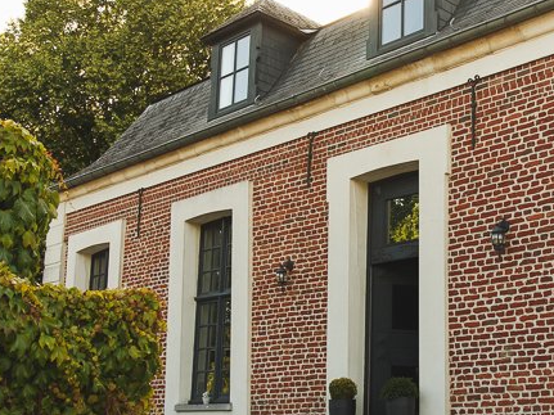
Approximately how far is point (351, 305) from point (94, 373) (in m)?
6.38

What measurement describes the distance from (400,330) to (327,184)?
6.53 ft

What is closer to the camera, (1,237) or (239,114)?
(1,237)

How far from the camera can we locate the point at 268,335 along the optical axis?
36.4 ft

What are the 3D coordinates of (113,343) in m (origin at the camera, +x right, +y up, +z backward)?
(-0.72, -0.61, -4.01)

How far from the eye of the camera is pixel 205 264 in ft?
42.2

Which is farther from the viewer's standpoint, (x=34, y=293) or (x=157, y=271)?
(x=157, y=271)

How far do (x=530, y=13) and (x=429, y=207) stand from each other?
224cm

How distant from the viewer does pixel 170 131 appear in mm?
14431

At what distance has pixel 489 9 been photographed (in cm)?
975

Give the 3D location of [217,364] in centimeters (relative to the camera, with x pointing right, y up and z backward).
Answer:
(-80, -214, -1202)

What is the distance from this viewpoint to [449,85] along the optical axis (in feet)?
31.5

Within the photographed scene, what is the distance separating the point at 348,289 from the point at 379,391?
1.23 m

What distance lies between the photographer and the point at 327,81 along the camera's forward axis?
1094 cm

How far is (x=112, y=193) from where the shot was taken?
1468cm

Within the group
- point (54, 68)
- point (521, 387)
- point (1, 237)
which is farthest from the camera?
point (54, 68)

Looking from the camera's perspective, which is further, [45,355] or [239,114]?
[239,114]

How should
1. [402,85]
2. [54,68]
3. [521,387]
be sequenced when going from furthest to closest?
[54,68] → [402,85] → [521,387]

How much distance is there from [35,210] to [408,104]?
19.8ft

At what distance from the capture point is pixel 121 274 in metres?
13.9

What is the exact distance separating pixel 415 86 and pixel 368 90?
2.33 ft

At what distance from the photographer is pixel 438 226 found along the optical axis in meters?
9.27

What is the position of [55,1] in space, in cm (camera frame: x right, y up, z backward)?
(-586, 549, -2523)
